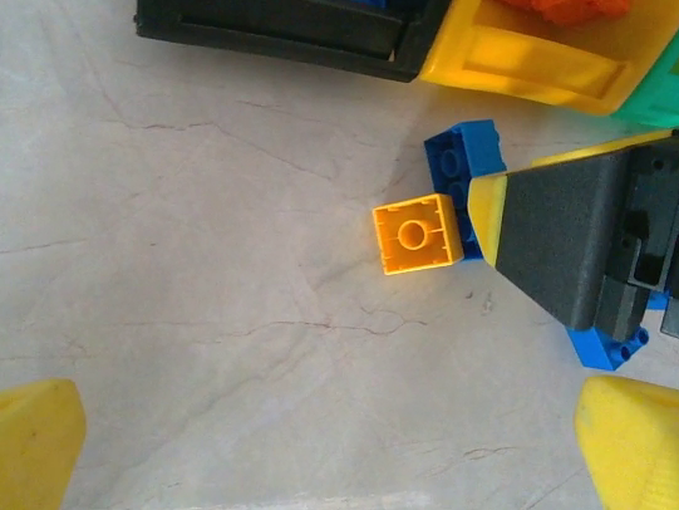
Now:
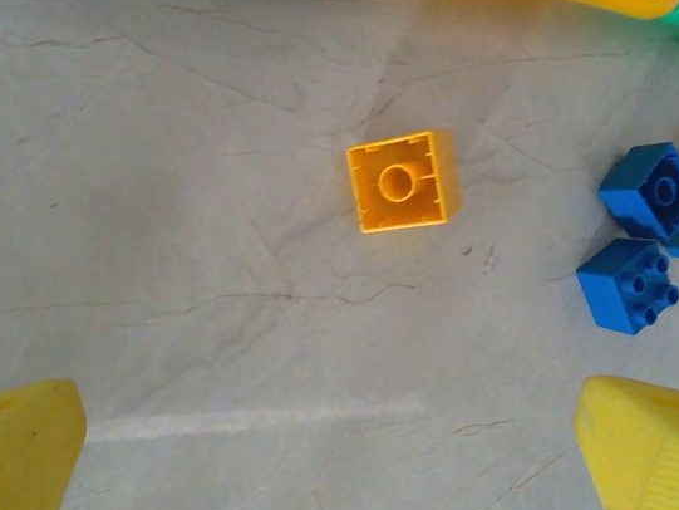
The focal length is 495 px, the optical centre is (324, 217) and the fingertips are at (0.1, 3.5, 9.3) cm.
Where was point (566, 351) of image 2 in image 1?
[558, 386]
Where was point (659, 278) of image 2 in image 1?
[630, 320]
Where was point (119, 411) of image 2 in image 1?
[191, 414]
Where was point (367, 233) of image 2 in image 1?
[389, 275]
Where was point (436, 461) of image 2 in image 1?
[449, 480]
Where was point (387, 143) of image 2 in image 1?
[404, 204]
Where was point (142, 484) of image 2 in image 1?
[205, 480]
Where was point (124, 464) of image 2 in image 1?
[192, 461]
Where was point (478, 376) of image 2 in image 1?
[483, 404]
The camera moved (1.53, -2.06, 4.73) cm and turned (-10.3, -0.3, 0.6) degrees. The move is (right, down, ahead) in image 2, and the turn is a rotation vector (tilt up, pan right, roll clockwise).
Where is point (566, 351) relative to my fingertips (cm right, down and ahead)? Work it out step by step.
Match in image 1: (558, 386)
Lens distortion: small
Corrected for the turn = (558, 386) rotated by (10.3, 0.3, -0.6) degrees = (552, 289)
Disparity in y = 289 − 351 = -62 px
Pixels from centre = 289 − 217 = 72 px
Depth = (focal length × move down − pixels from centre × move ahead) ÷ disparity = (495 × (-2.06) − 72 × 4.73) ÷ (-62) = (-1019.7 − 340.56) ÷ (-62) = -1360.26 ÷ (-62) = 21.9 cm
Right of the camera ≈ 10.9 cm
Down from the camera ≈ 6.0 cm
Offset = (right, down, depth) − fingertips = (10.9, 6.0, 21.9) − (0.1, 3.5, 9.3) = (10.8, 2.5, 12.6) cm
Would closing now pinch that exact spot? no
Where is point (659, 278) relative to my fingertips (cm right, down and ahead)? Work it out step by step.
Match in image 1: (630, 320)
Lens distortion: small
Corrected for the turn = (630, 320) rotated by (10.3, 0.3, -0.6) degrees = (628, 227)
Disparity in y = 227 − 278 = -51 px
Pixels from centre = 227 − 217 = 10 px
Depth = (focal length × move down − pixels from centre × move ahead) ÷ disparity = (495 × (-2.06) − 10 × 4.73) ÷ (-51) = (-1019.7 − 47.3) ÷ (-51) = -1067 ÷ (-51) = 20.9 cm
Right of the camera ≈ 14.3 cm
Down from the camera ≈ 2.6 cm
Offset = (right, down, depth) − fingertips = (14.3, 2.6, 20.9) − (0.1, 3.5, 9.3) = (14.2, -0.9, 11.6) cm
Would closing now pinch that exact spot? no
